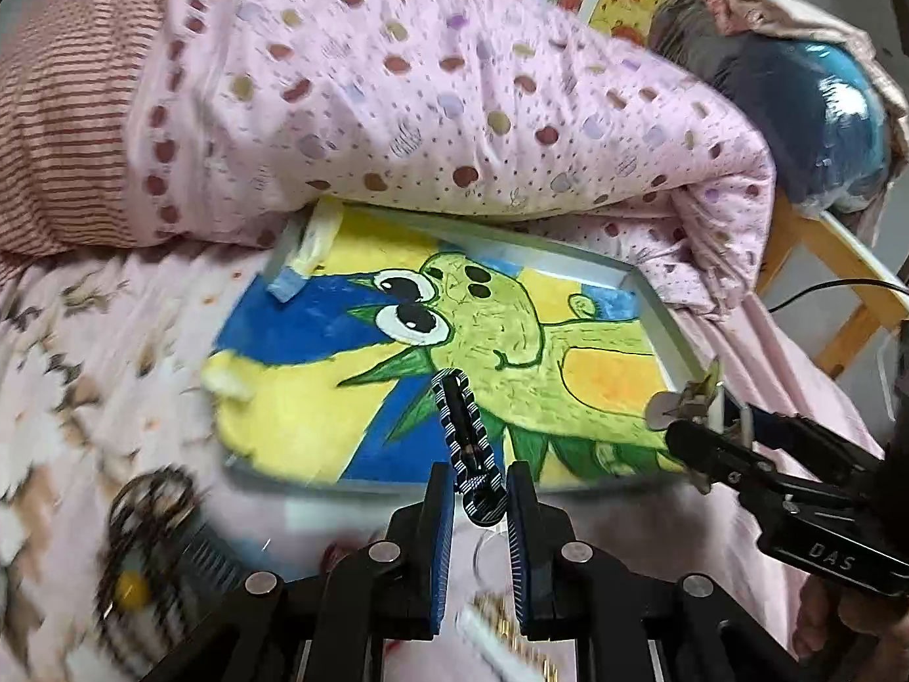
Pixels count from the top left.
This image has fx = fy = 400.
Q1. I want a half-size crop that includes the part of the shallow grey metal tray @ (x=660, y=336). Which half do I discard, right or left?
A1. left

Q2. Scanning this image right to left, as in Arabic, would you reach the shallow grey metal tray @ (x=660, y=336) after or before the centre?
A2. before

